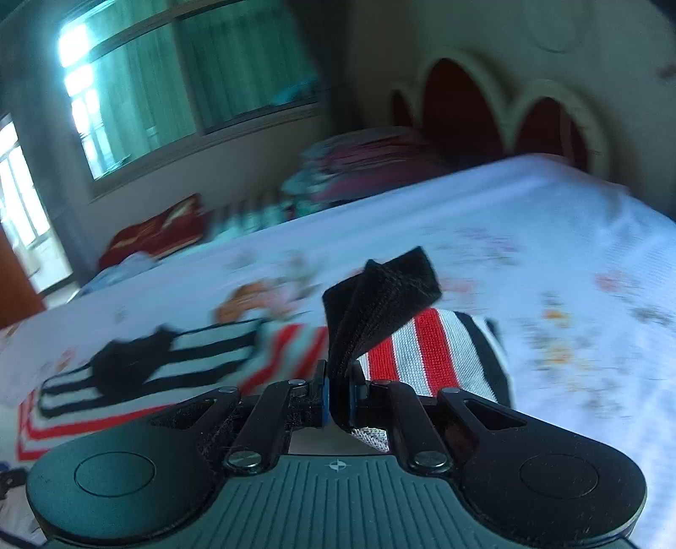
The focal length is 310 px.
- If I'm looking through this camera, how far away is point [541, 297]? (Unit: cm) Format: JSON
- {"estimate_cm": 29.2}
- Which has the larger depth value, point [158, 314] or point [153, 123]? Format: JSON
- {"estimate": "point [153, 123]"}
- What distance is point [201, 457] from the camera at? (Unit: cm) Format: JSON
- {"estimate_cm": 5.4}
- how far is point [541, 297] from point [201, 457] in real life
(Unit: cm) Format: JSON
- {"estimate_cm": 34.7}
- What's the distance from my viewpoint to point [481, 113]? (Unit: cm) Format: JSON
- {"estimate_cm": 92.4}
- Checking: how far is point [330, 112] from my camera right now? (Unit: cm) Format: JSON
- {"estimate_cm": 162.0}
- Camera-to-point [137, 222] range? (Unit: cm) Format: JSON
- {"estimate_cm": 169.8}
